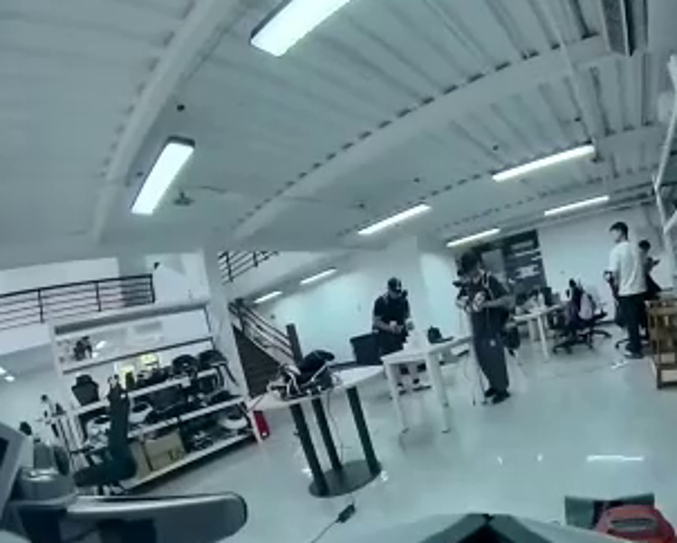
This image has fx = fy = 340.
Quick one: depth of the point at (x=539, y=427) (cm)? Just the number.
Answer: 202.0
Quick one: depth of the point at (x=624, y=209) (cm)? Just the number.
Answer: 389.5
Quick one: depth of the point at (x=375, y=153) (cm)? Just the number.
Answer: 340.7
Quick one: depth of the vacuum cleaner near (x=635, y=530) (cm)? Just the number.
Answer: 39.8
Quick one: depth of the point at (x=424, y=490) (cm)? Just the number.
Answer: 173.5
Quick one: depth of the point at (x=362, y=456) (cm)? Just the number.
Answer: 263.8
